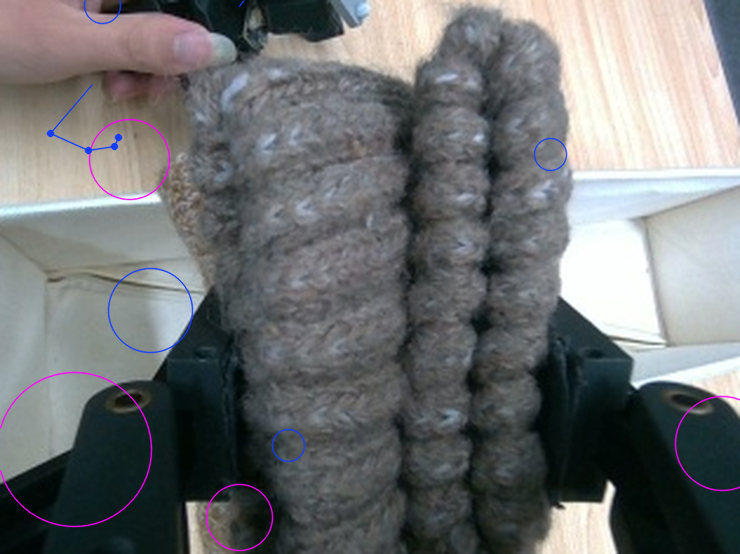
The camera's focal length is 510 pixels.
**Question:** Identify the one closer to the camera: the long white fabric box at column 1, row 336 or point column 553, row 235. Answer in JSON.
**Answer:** {"answer": "point column 553, row 235"}

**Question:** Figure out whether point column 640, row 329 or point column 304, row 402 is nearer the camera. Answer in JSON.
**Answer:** {"answer": "point column 304, row 402"}

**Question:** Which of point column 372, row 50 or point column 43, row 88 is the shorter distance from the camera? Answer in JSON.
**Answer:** {"answer": "point column 43, row 88"}

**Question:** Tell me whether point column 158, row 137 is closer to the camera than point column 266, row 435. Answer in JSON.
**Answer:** {"answer": false}

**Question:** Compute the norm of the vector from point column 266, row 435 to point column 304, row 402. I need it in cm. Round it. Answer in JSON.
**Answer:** {"answer_cm": 1}

